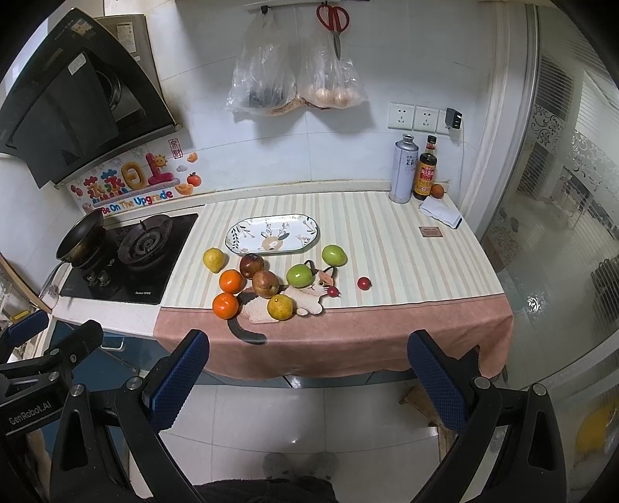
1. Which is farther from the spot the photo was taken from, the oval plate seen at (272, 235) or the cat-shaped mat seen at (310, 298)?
the oval plate
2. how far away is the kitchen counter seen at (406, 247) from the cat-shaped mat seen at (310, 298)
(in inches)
12.8 in
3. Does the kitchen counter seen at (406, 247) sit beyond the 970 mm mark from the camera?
nope
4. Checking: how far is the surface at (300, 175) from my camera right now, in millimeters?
832 mm
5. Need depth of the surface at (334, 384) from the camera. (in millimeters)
1087 mm
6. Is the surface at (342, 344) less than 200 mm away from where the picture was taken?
nope
